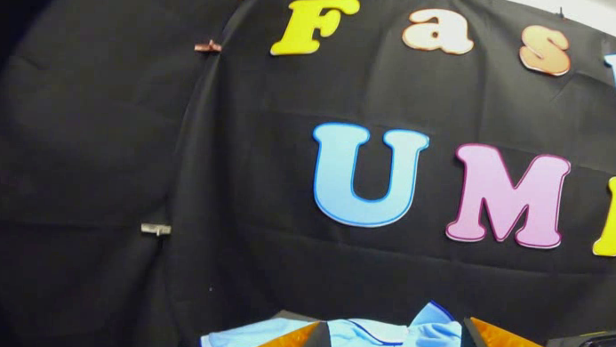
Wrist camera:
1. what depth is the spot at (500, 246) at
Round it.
0.70 m.
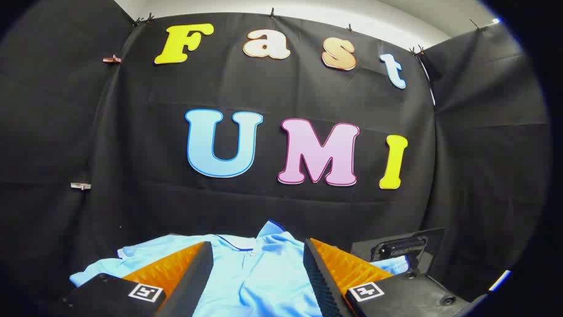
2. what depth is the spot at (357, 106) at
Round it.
0.98 m.
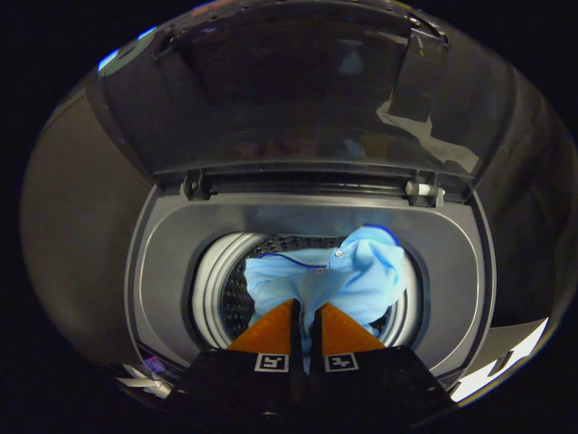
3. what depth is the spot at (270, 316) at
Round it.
0.11 m.
